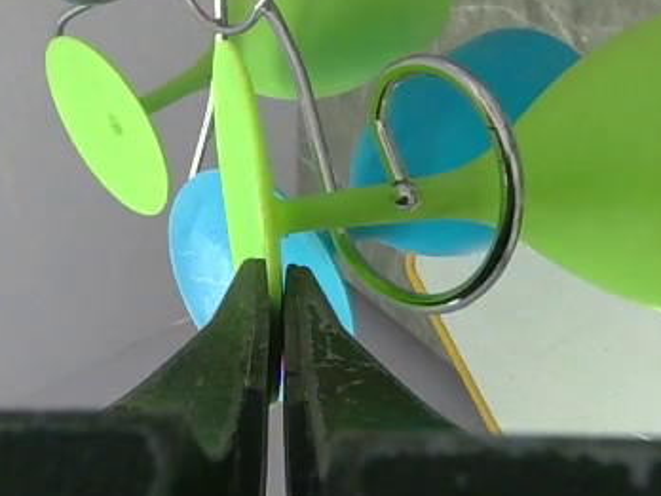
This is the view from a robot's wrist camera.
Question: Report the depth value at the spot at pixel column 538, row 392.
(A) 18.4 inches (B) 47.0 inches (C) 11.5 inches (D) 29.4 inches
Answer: A

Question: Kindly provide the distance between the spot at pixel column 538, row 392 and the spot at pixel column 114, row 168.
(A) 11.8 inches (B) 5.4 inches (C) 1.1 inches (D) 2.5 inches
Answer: A

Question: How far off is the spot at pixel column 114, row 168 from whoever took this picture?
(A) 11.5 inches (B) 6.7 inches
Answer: A

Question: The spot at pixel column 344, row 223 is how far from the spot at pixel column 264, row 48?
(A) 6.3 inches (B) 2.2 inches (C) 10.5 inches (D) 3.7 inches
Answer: A

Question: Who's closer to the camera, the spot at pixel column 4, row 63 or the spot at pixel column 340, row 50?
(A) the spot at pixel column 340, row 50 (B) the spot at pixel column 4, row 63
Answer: A

